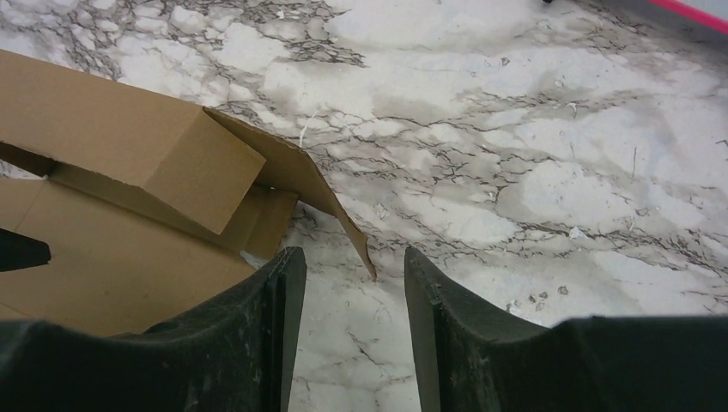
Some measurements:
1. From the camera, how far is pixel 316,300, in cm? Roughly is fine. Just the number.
24
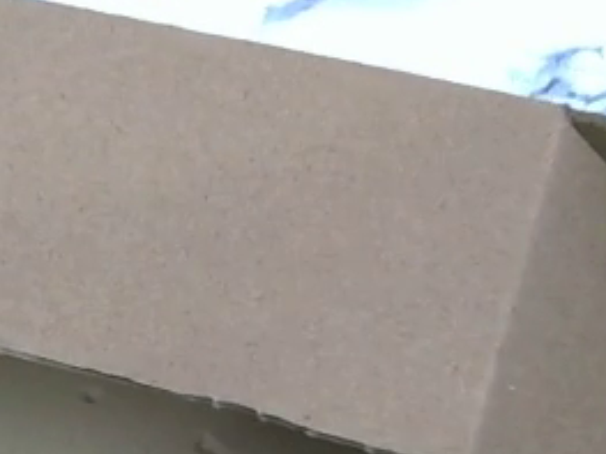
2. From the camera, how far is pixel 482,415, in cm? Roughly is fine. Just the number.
11
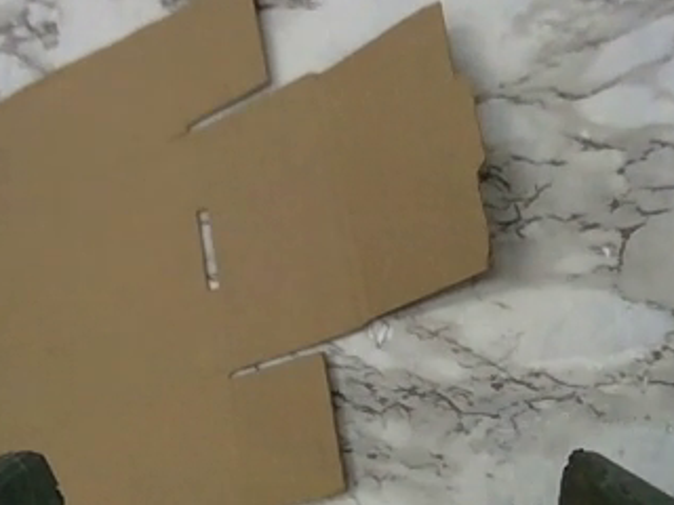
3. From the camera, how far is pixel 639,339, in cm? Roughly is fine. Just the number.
25
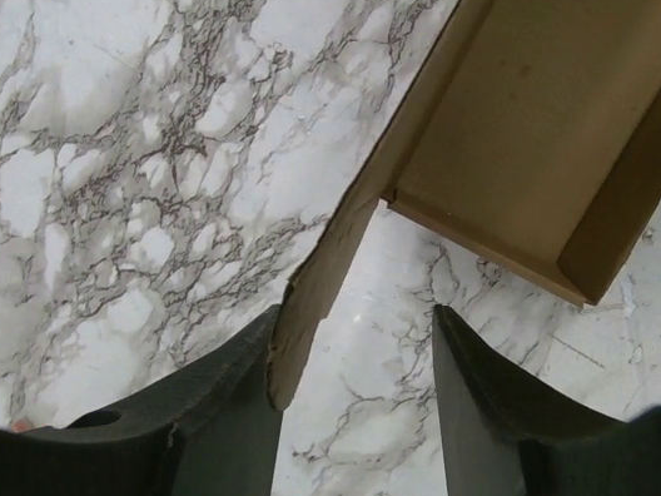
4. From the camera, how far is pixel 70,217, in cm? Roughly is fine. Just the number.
35
